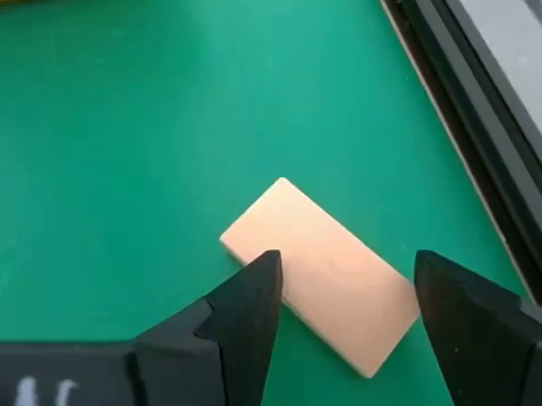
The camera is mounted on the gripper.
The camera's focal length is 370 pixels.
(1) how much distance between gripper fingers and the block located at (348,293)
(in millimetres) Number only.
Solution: 8
